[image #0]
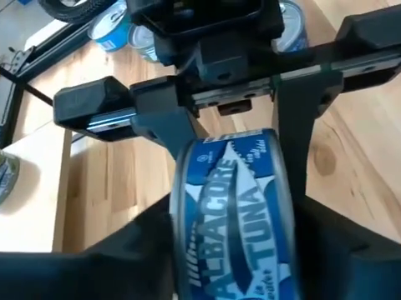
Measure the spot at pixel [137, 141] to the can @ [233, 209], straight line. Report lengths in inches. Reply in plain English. Approximately 11.3 inches.
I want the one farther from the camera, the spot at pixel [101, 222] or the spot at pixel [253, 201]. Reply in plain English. The spot at pixel [101, 222] is further away.
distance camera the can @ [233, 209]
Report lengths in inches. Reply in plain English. Close to 2.9 inches.
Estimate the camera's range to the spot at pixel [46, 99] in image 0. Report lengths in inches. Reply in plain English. I'd estimate 13.6 inches.
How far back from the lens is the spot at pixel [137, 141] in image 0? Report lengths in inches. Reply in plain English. About 13.6 inches from the camera.
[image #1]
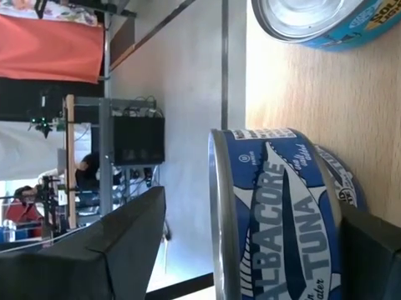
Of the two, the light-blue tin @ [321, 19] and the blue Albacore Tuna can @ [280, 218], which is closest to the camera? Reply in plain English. That would be the blue Albacore Tuna can.
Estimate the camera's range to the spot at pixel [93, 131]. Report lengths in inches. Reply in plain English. Estimated at 106.5 inches.
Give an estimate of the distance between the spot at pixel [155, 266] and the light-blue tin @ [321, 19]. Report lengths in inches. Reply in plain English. Close to 129.0 inches.
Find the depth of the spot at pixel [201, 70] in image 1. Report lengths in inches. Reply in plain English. Somewhere near 80.9 inches.
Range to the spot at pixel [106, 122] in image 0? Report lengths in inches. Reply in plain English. 5.5 inches or so.
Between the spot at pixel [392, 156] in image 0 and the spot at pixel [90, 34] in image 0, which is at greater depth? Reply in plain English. The spot at pixel [90, 34] in image 0.
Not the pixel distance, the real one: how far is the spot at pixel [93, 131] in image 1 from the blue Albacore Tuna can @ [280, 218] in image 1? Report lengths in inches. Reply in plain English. 112.1 inches
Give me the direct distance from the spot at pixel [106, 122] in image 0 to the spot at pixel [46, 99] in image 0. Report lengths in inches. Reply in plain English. I'd say 10.1 inches.
